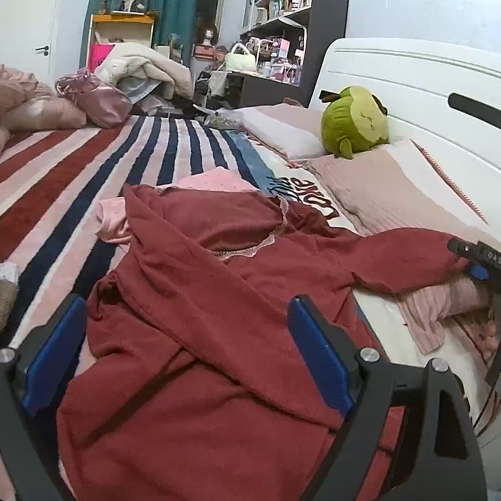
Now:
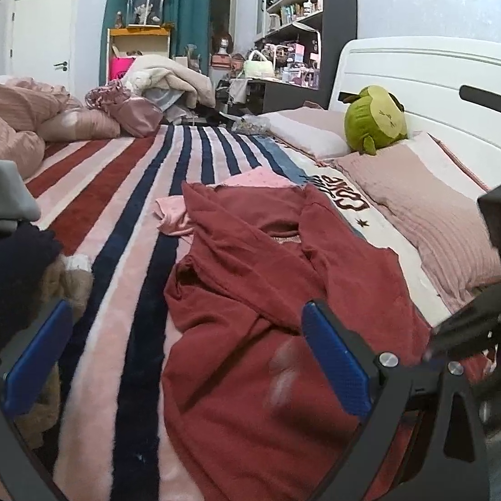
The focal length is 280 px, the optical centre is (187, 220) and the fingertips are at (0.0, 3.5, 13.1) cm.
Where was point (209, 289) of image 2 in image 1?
[132, 312]
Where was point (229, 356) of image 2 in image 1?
[137, 394]
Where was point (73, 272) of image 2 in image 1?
out of view
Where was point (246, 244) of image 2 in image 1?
[178, 261]
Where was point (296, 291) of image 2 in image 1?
[232, 317]
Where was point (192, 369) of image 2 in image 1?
[93, 406]
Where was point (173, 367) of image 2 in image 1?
[71, 403]
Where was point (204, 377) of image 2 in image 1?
[106, 416]
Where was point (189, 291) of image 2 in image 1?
[111, 311]
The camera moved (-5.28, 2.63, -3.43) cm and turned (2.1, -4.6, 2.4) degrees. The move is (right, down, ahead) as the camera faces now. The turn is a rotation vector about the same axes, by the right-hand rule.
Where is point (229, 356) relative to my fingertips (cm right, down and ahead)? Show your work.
In image 1: (137, 394)
Lens distortion: too large to triangulate
Depth ~ 22.0 cm
Right of the camera ~ 3.6 cm
Down from the camera ~ 11.8 cm
From the fingertips = (right, down, depth) - fingertips = (3.6, 11.8, 22.0) - (0.0, 3.5, 13.1) = (3.6, 8.3, 8.9) cm
Would closing now pinch that exact spot? no
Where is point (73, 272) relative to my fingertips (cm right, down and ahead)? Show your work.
In image 1: out of view, so can't triangulate
Depth ~ 30.0 cm
Right of the camera ~ -13.1 cm
Down from the camera ~ 5.9 cm
From the fingertips = (right, down, depth) - fingertips = (-13.1, 5.9, 30.0) - (0.0, 3.5, 13.1) = (-13.1, 2.4, 16.9) cm
Would closing now pinch that exact spot? no
